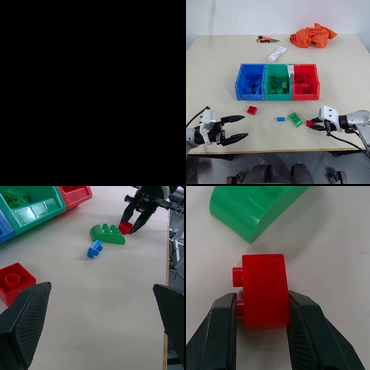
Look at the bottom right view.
camera to the small red block at pixel (265, 290) distance pls
Round it. -> approximately 3 inches
Tell me the distance from the viewpoint to point (308, 188). Round it. -> approximately 6 inches
In this image, is point (236, 231) over 2 inches away from the camera? -> yes
